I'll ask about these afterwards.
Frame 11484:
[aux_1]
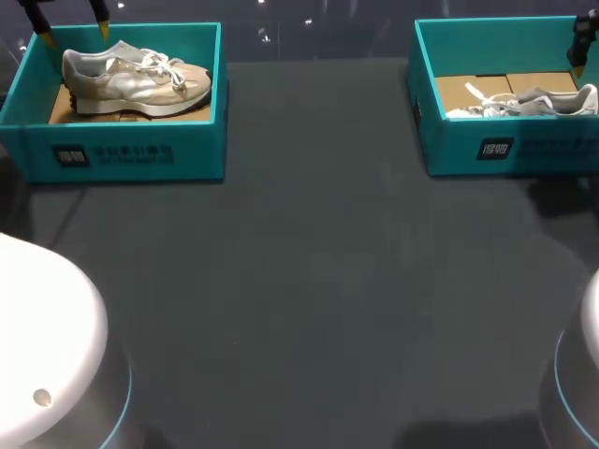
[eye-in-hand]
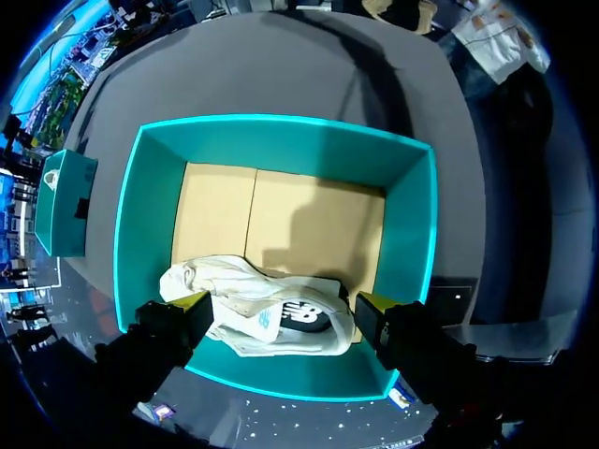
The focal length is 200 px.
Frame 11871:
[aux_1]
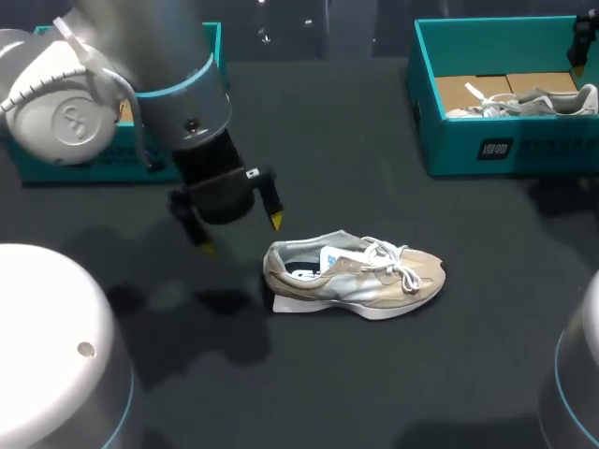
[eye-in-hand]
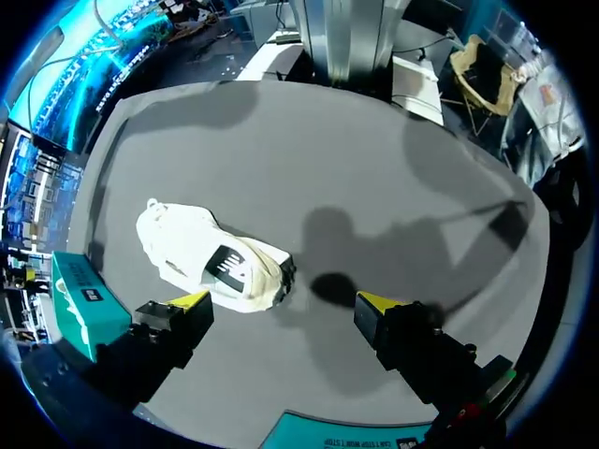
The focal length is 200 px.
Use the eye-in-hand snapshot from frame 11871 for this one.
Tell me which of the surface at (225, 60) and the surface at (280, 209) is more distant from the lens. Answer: surface at (225, 60)
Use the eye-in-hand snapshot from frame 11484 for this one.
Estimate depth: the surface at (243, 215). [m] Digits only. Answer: 0.312
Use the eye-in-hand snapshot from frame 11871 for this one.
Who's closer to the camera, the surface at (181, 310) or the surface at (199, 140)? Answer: surface at (181, 310)
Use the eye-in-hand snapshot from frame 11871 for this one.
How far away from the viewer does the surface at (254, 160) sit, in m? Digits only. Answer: 0.318
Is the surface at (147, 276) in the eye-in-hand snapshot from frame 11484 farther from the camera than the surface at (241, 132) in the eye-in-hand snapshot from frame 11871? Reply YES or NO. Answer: NO
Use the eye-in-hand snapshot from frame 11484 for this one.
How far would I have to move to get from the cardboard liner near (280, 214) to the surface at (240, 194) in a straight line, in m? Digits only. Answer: 0.075
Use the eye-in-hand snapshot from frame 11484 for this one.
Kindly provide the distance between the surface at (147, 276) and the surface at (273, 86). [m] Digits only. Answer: 0.425
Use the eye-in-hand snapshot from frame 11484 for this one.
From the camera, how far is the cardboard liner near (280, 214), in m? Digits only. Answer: 0.310
